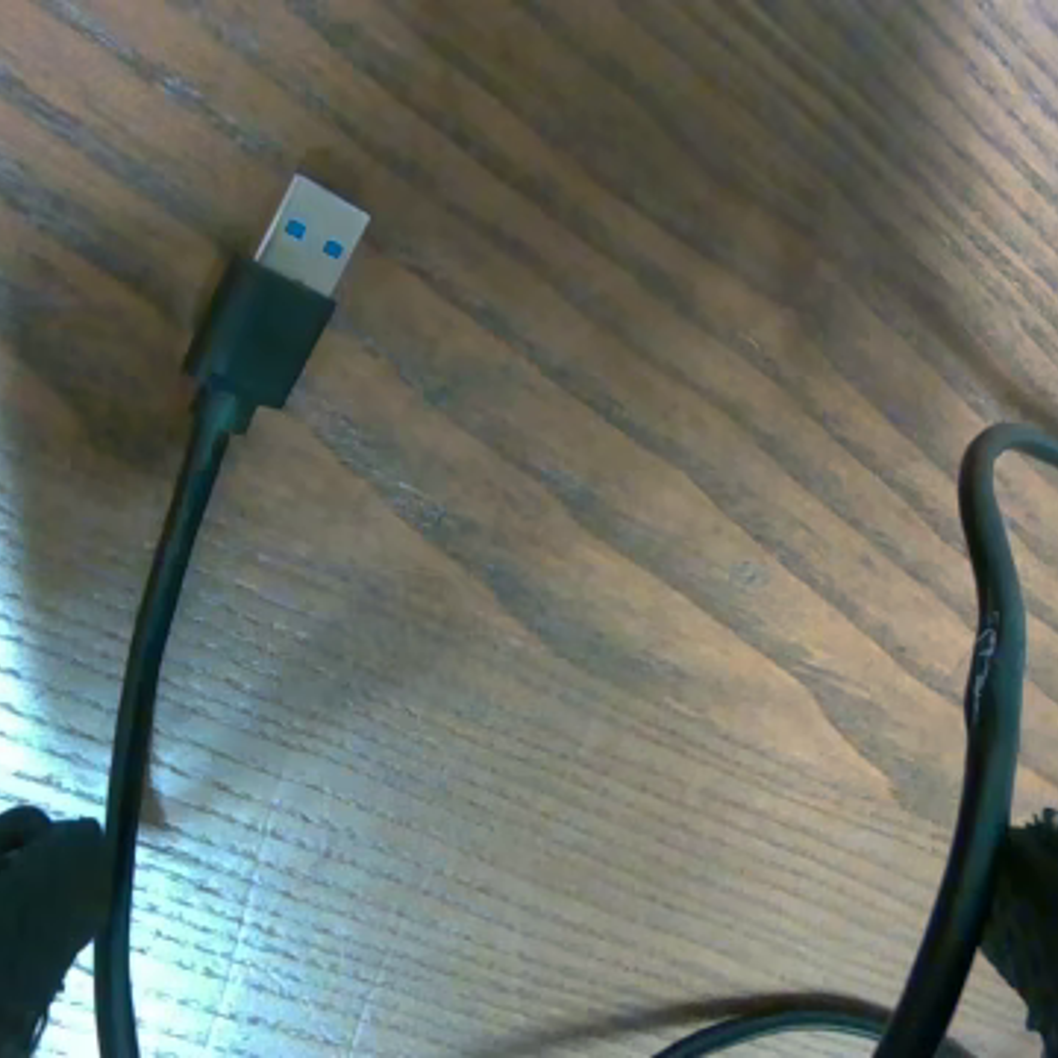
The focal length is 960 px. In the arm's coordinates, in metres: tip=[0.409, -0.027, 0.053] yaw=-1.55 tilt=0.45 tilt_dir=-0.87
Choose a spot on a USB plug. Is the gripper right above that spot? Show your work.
USB plug: pixel (268, 310)
Spot straight below the gripper: (403, 675)
Offset right in the picture ≈ -0.020 m
Offset up in the picture ≈ 0.056 m
Picture right, in the arm's axes = (cos(yaw), sin(yaw)) = (cos(-1.55), sin(-1.55)) = (0.021, -1.000)
Picture up, in the arm's axes = (-sin(yaw), cos(yaw)) = (1.000, 0.021)
Move = offset right × picture right + offset up × picture up = -0.020 × (0.021, -1.000) + 0.056 × (1.000, 0.021) = (0.056, 0.021) m
Goal = tip + move = (0.409, -0.027) + (0.056, 0.021) = (0.465, -0.006) m
Length of the move = √(0.056² + 0.021²) = 0.060 m
Lined up (within 0.02 m)? 0.060 ≥ 0.02, so no
